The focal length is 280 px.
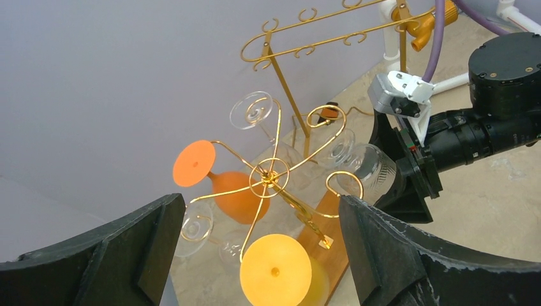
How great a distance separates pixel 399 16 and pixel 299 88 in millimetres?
332

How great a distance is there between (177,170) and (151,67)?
0.841 feet

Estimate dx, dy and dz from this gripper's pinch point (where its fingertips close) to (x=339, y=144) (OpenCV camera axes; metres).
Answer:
(0.085, -0.036, 0.181)

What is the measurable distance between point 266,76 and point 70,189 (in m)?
0.51

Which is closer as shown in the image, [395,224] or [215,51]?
[395,224]

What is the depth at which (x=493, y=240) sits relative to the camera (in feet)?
1.62

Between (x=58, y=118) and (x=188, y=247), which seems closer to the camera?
(x=188, y=247)

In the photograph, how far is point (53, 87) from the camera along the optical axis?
47.7 centimetres

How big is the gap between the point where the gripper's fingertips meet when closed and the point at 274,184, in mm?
209

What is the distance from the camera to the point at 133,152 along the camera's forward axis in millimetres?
622

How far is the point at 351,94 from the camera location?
0.81 metres

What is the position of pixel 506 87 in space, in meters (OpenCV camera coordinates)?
(0.199, -0.057, 0.233)

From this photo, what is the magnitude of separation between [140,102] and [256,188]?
356 millimetres

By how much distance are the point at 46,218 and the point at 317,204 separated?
1.856 feet

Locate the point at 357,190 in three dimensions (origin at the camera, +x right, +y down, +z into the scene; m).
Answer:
(0.099, 0.043, 0.326)

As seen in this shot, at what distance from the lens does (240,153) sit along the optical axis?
30.82 inches

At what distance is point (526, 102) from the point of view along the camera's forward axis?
24.6cm

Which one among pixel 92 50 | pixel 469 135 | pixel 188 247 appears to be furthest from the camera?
pixel 92 50

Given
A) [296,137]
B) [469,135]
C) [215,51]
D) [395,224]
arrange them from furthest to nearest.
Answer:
[296,137] > [215,51] > [469,135] > [395,224]

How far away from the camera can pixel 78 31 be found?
45.2cm

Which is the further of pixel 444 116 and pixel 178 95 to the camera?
pixel 178 95

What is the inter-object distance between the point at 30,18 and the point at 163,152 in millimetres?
336

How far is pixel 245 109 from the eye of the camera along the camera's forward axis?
412mm

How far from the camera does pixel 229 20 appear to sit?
561mm

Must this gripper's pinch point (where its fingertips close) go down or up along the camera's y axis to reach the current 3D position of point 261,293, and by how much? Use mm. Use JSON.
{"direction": "down", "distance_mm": 115}

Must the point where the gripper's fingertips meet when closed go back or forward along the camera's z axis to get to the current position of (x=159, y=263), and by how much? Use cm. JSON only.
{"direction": "back", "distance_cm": 3.4}

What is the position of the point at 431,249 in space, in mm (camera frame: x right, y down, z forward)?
(43, 26, 74)
